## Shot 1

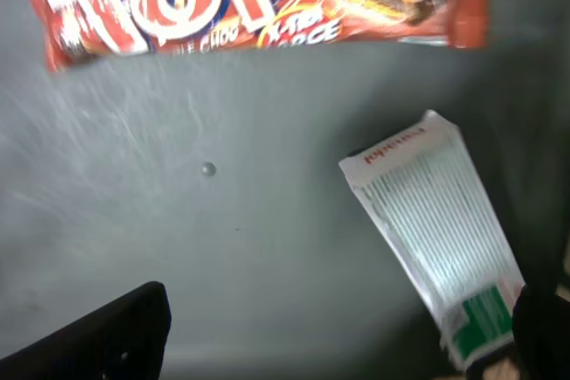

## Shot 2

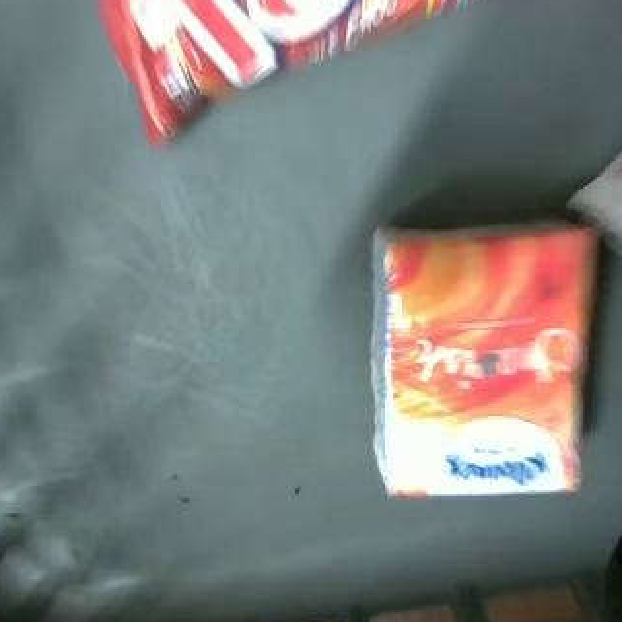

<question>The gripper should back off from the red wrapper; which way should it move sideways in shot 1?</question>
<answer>right</answer>
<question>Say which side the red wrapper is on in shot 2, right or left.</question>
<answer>left</answer>
